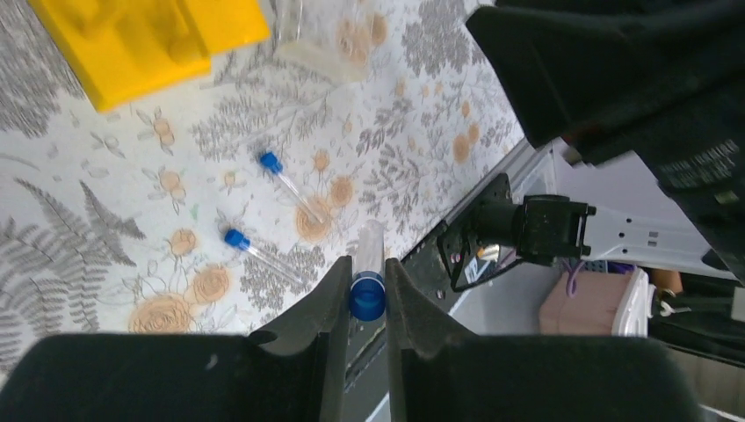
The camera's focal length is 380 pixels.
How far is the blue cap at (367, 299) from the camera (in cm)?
12.9
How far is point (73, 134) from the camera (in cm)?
22.1
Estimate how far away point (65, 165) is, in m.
0.219
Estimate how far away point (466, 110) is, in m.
0.524
